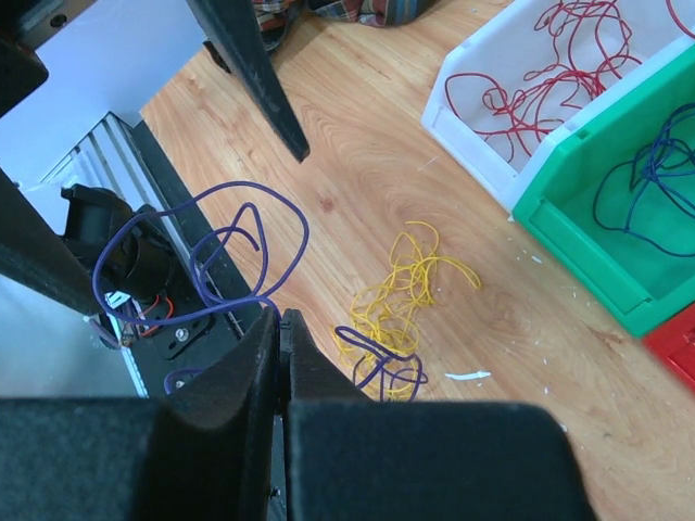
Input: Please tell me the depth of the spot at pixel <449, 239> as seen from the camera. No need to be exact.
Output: The distance between the lens and the spot at pixel <449, 239> is 415 mm.
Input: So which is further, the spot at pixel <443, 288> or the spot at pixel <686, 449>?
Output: Of the spot at pixel <443, 288> and the spot at pixel <686, 449>, the more distant from the viewpoint is the spot at pixel <443, 288>.
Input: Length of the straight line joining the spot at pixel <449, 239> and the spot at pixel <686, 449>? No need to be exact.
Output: The distance from the spot at pixel <449, 239> to the spot at pixel <686, 449> is 212 mm.
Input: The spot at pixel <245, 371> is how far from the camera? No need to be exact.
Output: The spot at pixel <245, 371> is at a depth of 89 mm.
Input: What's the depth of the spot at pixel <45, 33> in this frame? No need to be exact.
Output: The z-distance from the camera to the spot at pixel <45, 33> is 146 mm.
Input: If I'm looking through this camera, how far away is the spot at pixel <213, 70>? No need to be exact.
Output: The camera is separated from the spot at pixel <213, 70> by 608 mm.
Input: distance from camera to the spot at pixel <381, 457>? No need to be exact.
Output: The estimated depth of the spot at pixel <381, 457> from the camera is 31 mm.
